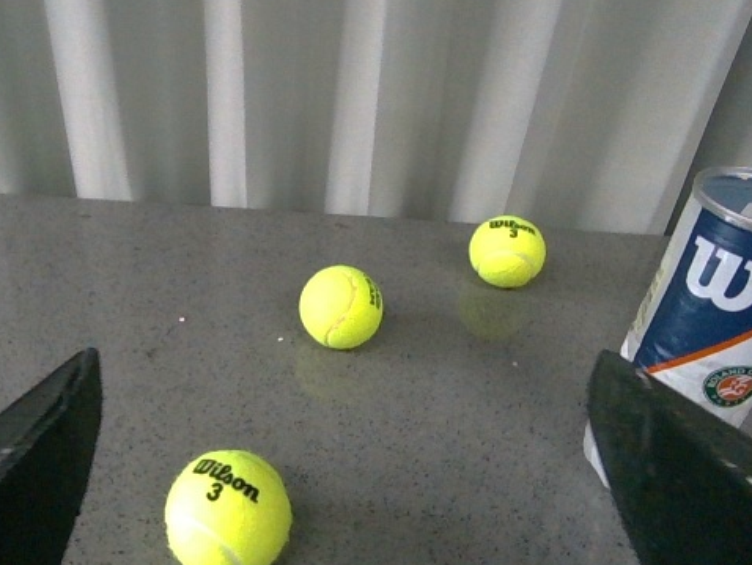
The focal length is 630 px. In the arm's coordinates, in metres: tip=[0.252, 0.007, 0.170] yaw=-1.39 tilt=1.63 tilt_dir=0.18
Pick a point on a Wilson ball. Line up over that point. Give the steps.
Wilson ball: pixel (228, 515)
Spot straight below the gripper: below the image
Offset right in the image ≈ -0.030 m
Offset up in the image ≈ 0.139 m
Image right, in the arm's axes = (cos(yaw), sin(yaw)) = (cos(-1.39), sin(-1.39)) = (0.180, -0.984)
Image up, in the arm's axes = (-sin(yaw), cos(yaw)) = (0.984, 0.180)
Move = offset right * image right + offset up * image up = -0.030 * (0.180, -0.984) + 0.139 * (0.984, 0.180) = (0.131, 0.055) m
Target = tip + move = (0.252, 0.007) + (0.131, 0.055) = (0.383, 0.062) m
Distance to move = sqrt(0.131^2 + 0.055^2) = 0.142 m
Already lined up (within 0.02 m)? 0.142 >= 0.02, so no
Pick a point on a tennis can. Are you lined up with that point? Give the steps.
Tennis can: pixel (716, 313)
Spot straight below the gripper: below the image
Offset right in the image ≈ 0.214 m
Offset up in the image ≈ 0.185 m
Image right, in the arm's axes = (cos(yaw), sin(yaw)) = (cos(-1.39), sin(-1.39)) = (0.180, -0.984)
Image up, in the arm's axes = (-sin(yaw), cos(yaw)) = (0.984, 0.180)
Move = offset right * image right + offset up * image up = 0.214 * (0.180, -0.984) + 0.185 * (0.984, 0.180) = (0.221, -0.177) m
Target = tip + move = (0.252, 0.007) + (0.221, -0.177) = (0.473, -0.170) m
Distance to move = sqrt(0.221^2 + (-0.177)^2) = 0.283 m
Lined up (within 0.02 m)? 0.283 >= 0.02, so no
